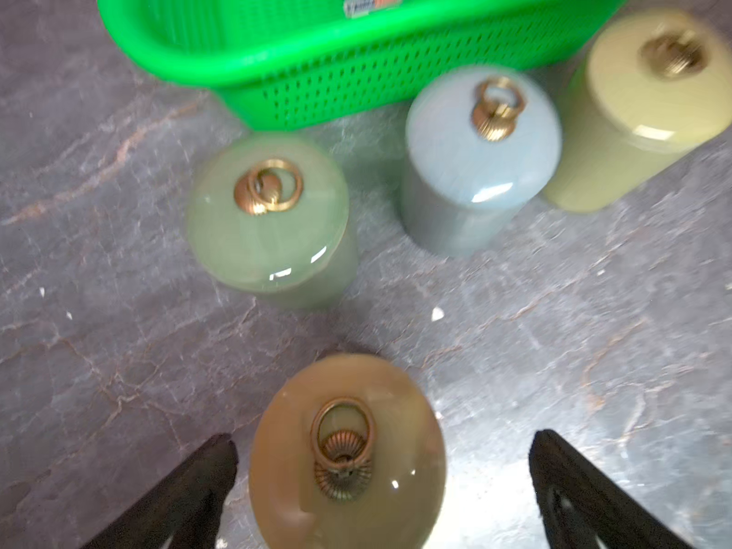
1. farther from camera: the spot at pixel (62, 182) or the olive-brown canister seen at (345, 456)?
The spot at pixel (62, 182).
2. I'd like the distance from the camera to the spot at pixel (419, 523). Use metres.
0.113m.
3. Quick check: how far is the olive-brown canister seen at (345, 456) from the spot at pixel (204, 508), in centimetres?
4.5cm.
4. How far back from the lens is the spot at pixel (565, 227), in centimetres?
22.9cm.
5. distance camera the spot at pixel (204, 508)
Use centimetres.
8.5cm.
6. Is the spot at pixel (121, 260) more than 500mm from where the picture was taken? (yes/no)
No.
